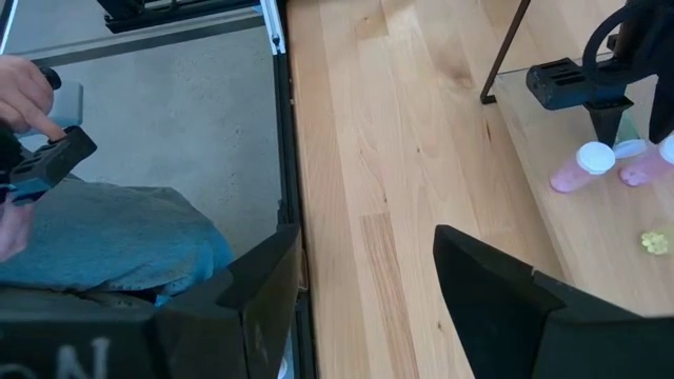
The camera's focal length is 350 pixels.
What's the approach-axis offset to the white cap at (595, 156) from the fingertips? 7.2 in
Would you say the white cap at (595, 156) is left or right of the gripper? right
